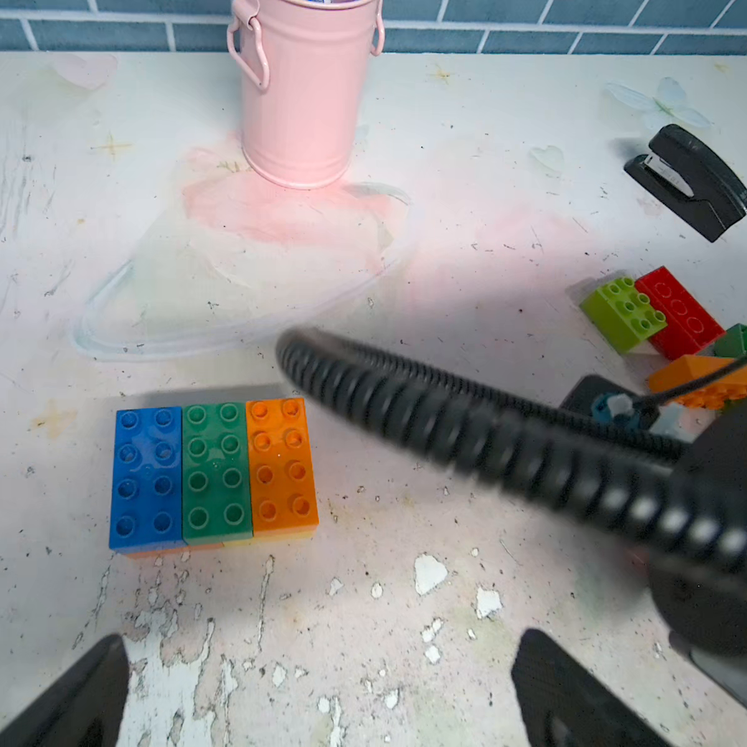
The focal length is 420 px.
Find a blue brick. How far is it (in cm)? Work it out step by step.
Pixel: (146, 457)
Edges: (144, 409), (147, 551)
Span in pixels = √((147 − 144)² + (551 − 409)²) = 142 px
Real span ≈ 6.5 cm
Distance from the camera = focal length × real span / span in pixels = 420 × 6.5 / 142 = 19.2 cm
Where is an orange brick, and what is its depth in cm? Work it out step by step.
Pixel: (279, 439)
Edges: (275, 400), (286, 534)
Span in pixels = √((286 − 275)² + (534 − 400)²) = 134 px
Real span ≈ 6.4 cm
Distance from the camera = focal length × real span / span in pixels = 420 × 6.4 / 134 = 20.1 cm
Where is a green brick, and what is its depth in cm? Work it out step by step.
Pixel: (217, 507)
Edges: (210, 405), (218, 542)
Span in pixels = √((218 − 210)² + (542 − 405)²) = 137 px
Real span ≈ 6.5 cm
Distance from the camera = focal length × real span / span in pixels = 420 × 6.5 / 137 = 19.9 cm
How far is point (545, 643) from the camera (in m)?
0.09
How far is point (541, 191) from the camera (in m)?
0.37
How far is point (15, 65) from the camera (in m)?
0.36
